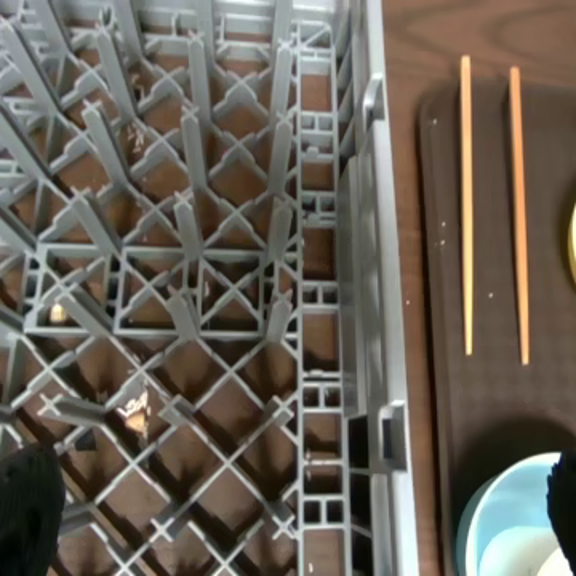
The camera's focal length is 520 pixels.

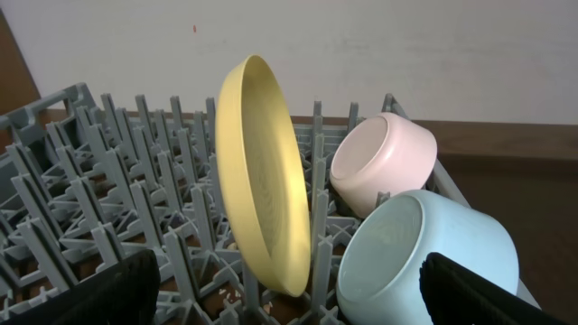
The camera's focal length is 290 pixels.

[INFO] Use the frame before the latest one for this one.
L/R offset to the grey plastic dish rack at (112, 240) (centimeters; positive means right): -12
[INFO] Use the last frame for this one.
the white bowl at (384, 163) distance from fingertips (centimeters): 20
